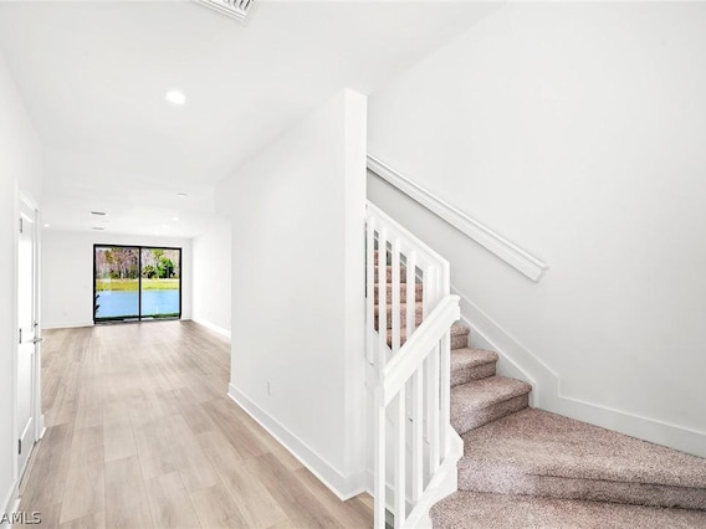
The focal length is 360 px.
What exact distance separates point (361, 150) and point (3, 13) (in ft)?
6.11

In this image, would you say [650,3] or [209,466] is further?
[209,466]

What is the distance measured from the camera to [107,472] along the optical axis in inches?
97.9

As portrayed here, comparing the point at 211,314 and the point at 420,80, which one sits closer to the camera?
the point at 420,80

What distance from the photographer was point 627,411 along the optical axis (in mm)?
2165

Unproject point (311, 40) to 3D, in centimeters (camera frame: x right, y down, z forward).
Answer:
(-22, -118, 186)

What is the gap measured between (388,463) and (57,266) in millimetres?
10499

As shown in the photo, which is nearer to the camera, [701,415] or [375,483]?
[375,483]

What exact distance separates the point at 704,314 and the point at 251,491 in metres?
2.82

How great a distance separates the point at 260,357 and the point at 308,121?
2.16 metres

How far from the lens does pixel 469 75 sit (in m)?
3.03

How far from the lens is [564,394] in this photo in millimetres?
2419

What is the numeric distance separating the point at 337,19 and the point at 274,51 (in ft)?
1.40

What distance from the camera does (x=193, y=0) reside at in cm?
155

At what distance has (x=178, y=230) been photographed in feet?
29.8

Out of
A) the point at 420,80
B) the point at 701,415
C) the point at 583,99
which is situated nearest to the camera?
the point at 701,415

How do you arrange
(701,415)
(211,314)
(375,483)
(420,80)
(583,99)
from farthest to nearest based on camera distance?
1. (211,314)
2. (420,80)
3. (583,99)
4. (701,415)
5. (375,483)

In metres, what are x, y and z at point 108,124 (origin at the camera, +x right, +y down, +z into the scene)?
(-1.96, -1.12, 2.84)

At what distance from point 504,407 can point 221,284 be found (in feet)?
24.2

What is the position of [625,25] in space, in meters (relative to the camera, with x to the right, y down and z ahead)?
(1.63, -1.43, 2.14)

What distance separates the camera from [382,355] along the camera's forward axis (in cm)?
227

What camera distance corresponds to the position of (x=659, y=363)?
2.05m

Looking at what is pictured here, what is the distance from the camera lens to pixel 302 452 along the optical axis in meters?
2.67
